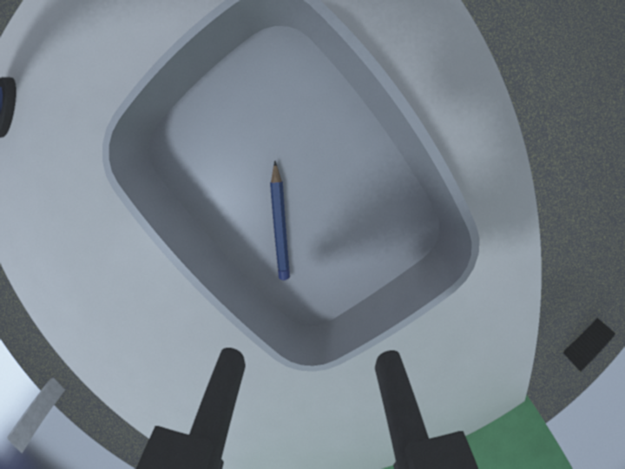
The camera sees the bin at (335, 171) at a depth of 18.3 cm.
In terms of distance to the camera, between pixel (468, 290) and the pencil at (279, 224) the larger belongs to pixel (468, 290).
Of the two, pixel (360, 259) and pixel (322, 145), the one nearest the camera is pixel (322, 145).
